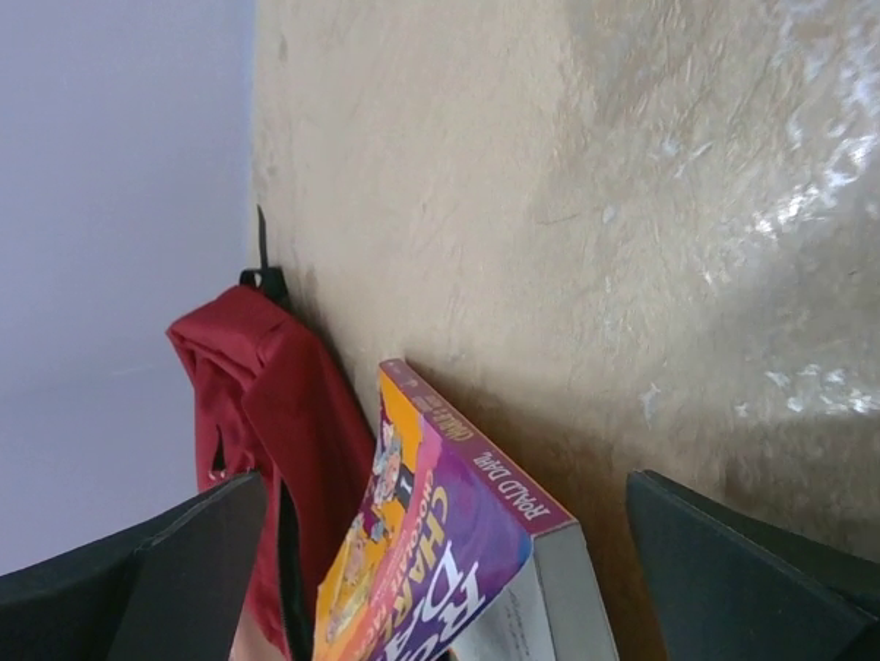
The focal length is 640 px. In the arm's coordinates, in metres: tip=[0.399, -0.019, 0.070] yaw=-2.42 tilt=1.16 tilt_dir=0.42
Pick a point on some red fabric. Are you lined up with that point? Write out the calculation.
Red fabric: at (274, 398)
Spot straight below the gripper: (646, 411)
Offset right in the image ≈ -0.260 m
Offset up in the image ≈ -0.134 m (measured parallel to the ground, though from here the point appears above the landing spot)
Image right, in the arm's axes = (cos(yaw), sin(yaw)) = (cos(-2.42), sin(-2.42)) = (-0.751, -0.661)
Image up, in the arm's axes = (-sin(yaw), cos(yaw)) = (0.661, -0.751)
Move = offset right × image right + offset up × image up = -0.260 × (-0.751, -0.661) + (-0.134) × (0.661, -0.751) = (0.107, 0.272) m
New position = tip + move = (0.399, -0.019) + (0.107, 0.272) = (0.506, 0.253) m
Distance to move = √(0.107² + 0.272²) = 0.292 m
Lined up (within 0.02 m)? 0.292 ≥ 0.02, so no
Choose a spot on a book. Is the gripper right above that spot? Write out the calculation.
Book: at (459, 576)
Spot straight below the gripper: (646, 411)
Offset right in the image ≈ -0.013 m
Offset up in the image ≈ -0.053 m
Image right, in the arm's axes = (cos(yaw), sin(yaw)) = (cos(-2.42), sin(-2.42)) = (-0.751, -0.661)
Image up, in the arm's axes = (-sin(yaw), cos(yaw)) = (0.661, -0.751)
Move = offset right × image right + offset up × image up = -0.013 × (-0.751, -0.661) + (-0.053) × (0.661, -0.751) = (-0.025, 0.048) m
New position = tip + move = (0.399, -0.019) + (-0.025, 0.048) = (0.374, 0.029) m
Distance to move = √((-0.025)² + 0.048²) = 0.054 m
Lined up (within 0.02 m)? 0.054 ≥ 0.02, so no
